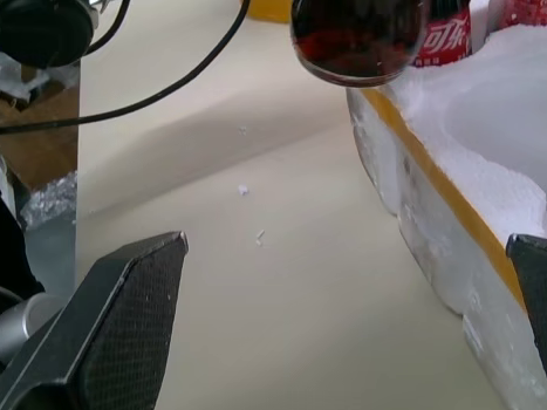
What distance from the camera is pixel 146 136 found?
0.44 metres

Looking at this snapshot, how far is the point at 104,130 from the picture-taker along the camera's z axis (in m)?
0.46

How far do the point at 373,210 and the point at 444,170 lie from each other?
0.434ft

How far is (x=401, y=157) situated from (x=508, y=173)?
64 mm

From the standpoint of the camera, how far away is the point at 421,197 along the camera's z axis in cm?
22.3

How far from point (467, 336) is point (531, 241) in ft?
0.46

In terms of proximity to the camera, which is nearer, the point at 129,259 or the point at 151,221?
the point at 129,259

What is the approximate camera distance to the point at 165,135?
1.427 ft

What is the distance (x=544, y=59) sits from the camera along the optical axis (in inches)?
9.09

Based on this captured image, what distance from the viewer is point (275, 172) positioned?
36.7 cm

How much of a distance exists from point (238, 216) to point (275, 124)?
0.366 feet

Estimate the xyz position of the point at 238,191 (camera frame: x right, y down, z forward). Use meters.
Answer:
(-0.027, -0.010, 0.359)

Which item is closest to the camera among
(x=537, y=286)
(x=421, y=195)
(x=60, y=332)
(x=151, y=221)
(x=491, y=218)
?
(x=60, y=332)

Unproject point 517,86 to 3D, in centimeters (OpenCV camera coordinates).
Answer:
(12.2, -6.0, 23.0)

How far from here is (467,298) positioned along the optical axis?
0.21 meters

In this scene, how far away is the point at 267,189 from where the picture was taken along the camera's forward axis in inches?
13.97

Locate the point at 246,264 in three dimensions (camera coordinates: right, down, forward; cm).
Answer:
(-1.8, 4.0, 30.6)

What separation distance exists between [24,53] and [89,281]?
31.3cm

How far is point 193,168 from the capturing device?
1.286 feet

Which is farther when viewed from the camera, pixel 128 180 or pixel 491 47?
pixel 128 180

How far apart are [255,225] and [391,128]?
132mm

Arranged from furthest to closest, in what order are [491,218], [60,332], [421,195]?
1. [421,195]
2. [491,218]
3. [60,332]

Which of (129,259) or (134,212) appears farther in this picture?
(134,212)
